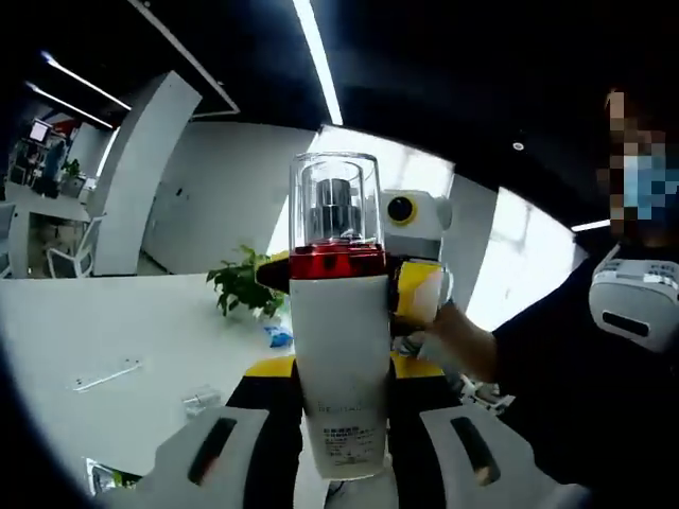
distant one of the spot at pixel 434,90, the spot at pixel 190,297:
spot at pixel 434,90
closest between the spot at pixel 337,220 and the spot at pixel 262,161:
spot at pixel 337,220
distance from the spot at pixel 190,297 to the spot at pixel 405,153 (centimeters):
257.4
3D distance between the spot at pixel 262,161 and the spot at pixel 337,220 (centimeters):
293.6
